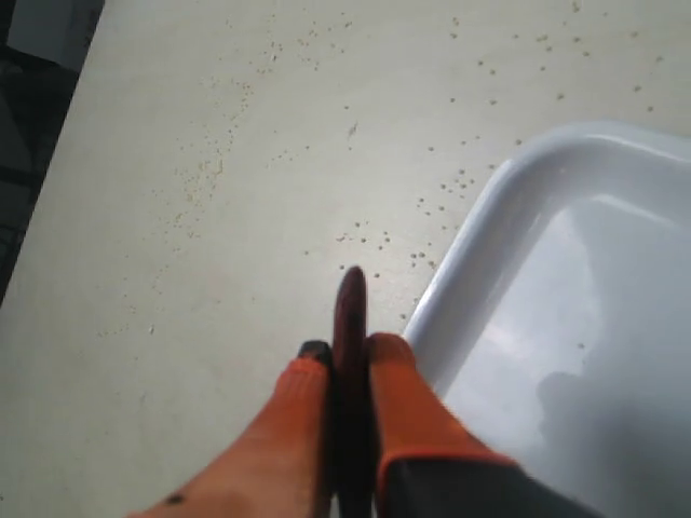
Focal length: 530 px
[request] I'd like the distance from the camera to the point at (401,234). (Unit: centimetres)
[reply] 19.8
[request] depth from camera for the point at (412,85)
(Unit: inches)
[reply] 8.5
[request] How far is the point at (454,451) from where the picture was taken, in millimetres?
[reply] 64
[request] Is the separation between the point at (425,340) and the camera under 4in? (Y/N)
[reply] N
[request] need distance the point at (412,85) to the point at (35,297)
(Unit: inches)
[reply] 18.5
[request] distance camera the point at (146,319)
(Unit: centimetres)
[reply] 33.4
